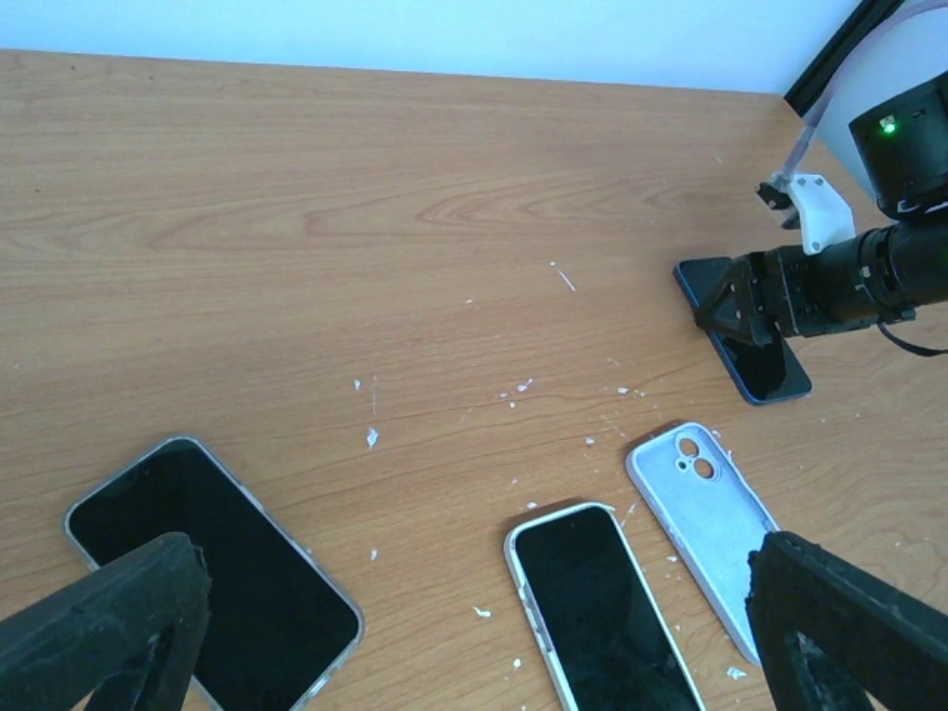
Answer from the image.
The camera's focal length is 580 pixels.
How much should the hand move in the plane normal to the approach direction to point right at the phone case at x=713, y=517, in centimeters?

The in-plane displacement from the gripper axis to the phone case at x=713, y=517 amounts to 16.2 cm to the right and 19.2 cm down.

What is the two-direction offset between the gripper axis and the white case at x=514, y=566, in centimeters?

The sideways and vertical offset from the gripper's axis to the white case at x=514, y=566 is 2.2 cm to the right and 17.5 cm down.

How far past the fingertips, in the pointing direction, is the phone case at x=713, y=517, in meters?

0.241 m from the fingertips.

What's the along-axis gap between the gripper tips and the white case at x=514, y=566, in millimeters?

Approximately 178 mm.

